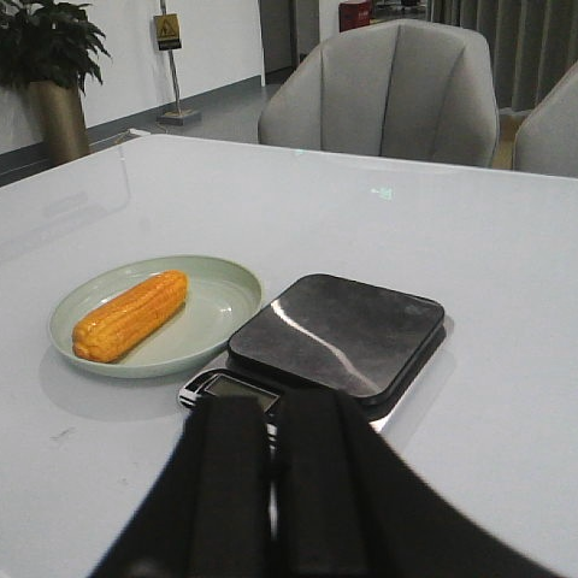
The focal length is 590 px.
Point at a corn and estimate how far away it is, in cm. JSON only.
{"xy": [123, 322], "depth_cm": 50.7}
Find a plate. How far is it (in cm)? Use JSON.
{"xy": [225, 292], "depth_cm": 59.5}
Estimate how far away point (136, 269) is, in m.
0.626
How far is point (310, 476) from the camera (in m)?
0.089
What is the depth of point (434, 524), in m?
0.074
